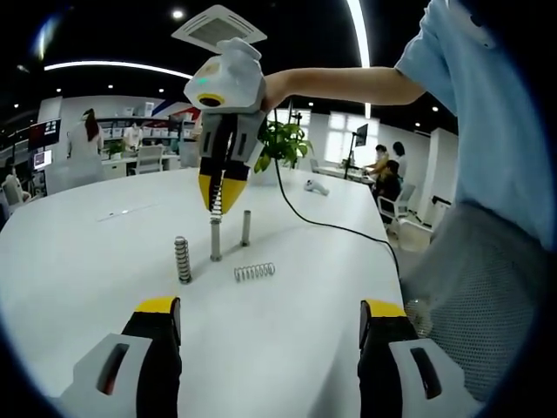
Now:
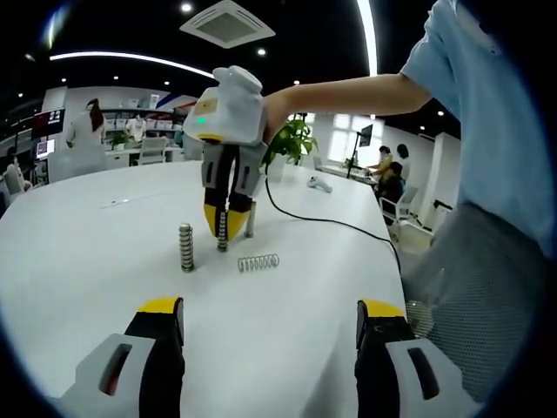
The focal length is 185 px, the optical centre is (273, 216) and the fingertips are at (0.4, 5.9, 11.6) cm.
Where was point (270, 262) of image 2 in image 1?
[266, 270]
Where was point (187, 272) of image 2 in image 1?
[185, 283]
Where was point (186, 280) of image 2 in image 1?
[184, 291]
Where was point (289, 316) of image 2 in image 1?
[287, 324]
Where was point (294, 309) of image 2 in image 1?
[292, 317]
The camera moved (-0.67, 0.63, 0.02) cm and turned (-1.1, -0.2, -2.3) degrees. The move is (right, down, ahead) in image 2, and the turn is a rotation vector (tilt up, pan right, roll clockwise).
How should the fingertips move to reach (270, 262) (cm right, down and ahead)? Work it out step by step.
Match in image 1: (266, 270)
Lens distortion: small
Without the rotation = (266, 270) rotated by (1.1, 0.2, 2.3) degrees = (265, 266)
Disparity in x = 265 - 270 = -5 px, too small to triangulate
Estimated depth ≈ 24.0 cm
Right of the camera ≈ -0.5 cm
Down from the camera ≈ 6.1 cm
From the fingertips = (right, down, depth) - fingertips = (-0.5, 6.1, 24.0) - (0.4, 5.9, 11.6) = (-0.9, 0.2, 12.4) cm
Is that point where the fingertips would close? no
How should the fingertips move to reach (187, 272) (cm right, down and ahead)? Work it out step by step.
Match in image 1: (185, 283)
Lens distortion: too large to triangulate
Estimated depth ≈ 19.1 cm
Right of the camera ≈ -10.0 cm
Down from the camera ≈ 6.5 cm
From the fingertips = (right, down, depth) - fingertips = (-10.0, 6.5, 19.1) - (0.4, 5.9, 11.6) = (-10.4, 0.6, 7.5) cm
Is that point where the fingertips would close? no
